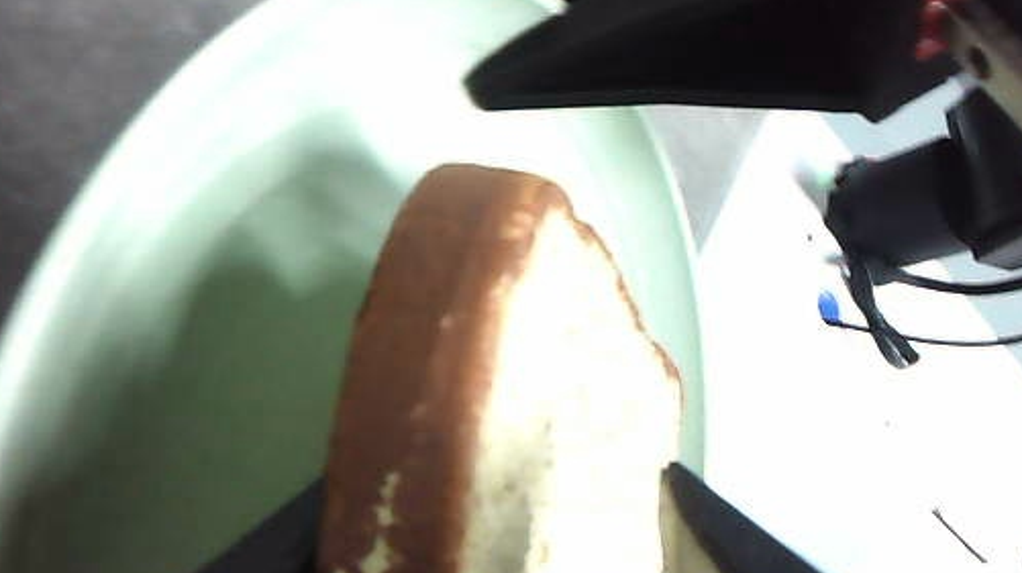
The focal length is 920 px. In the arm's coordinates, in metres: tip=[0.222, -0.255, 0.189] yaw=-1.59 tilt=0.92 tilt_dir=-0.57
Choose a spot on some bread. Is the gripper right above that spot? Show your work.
Bread: pixel (492, 494)
Spot straight below the gripper: (514, 492)
Error right in the image ~ -0.019 m
Error up in the image ~ -0.004 m
Image right, in the arm's axes = (cos(yaw), sin(yaw)) = (cos(-1.59), sin(-1.59)) = (-0.019, -1.000)
Image up, in the arm's axes = (-sin(yaw), cos(yaw)) = (1.000, -0.019)
Move = error right * image right + error up * image up = -0.019 * (-0.019, -1.000) + (-0.004) * (1.000, -0.019) = (-0.004, 0.019) m
New position = tip + move = (0.222, -0.255) + (-0.004, 0.019) = (0.218, -0.236) m
Length of the move = sqrt((-0.004)**2 + 0.019**2) = 0.019 m
Lined up (within 0.02 m)? 0.019 < 0.02, so yes
